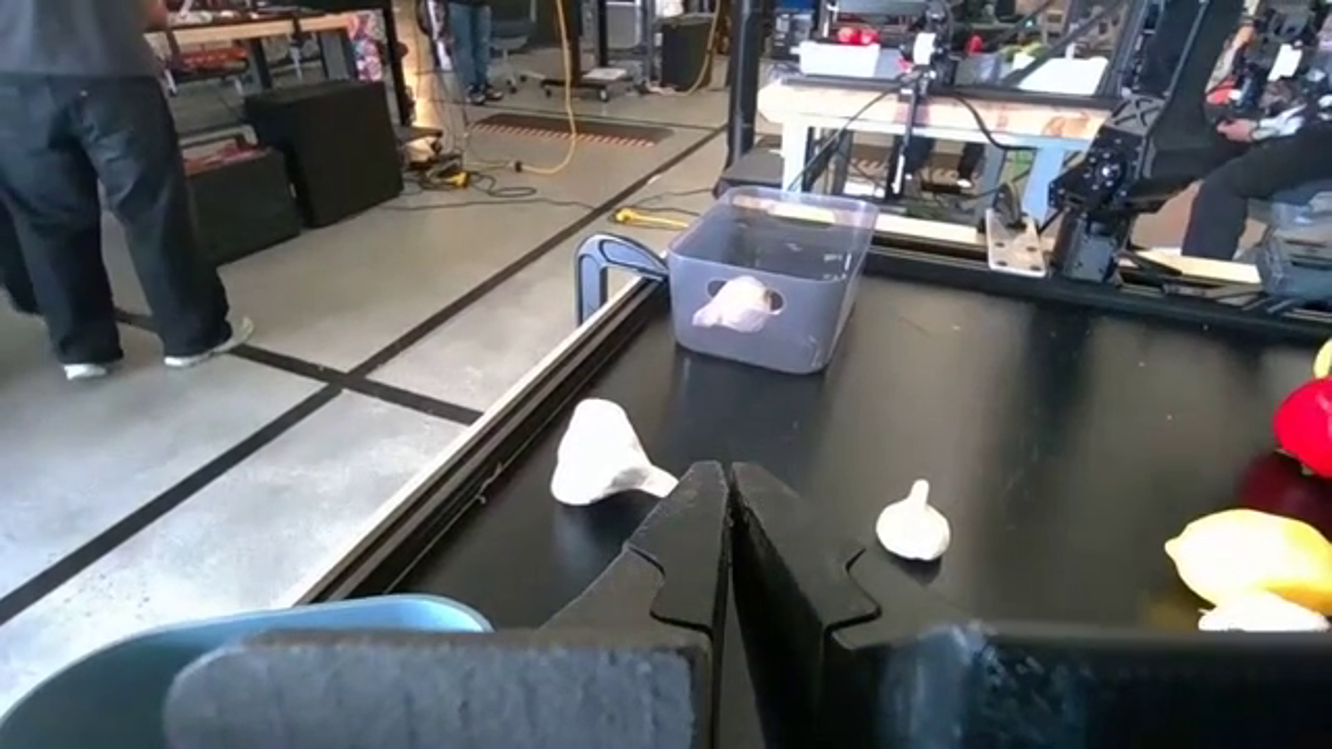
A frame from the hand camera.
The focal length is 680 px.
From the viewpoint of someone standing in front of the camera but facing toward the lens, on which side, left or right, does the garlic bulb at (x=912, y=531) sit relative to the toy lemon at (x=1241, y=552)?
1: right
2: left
1: right

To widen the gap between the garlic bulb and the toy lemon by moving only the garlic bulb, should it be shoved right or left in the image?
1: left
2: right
1: left

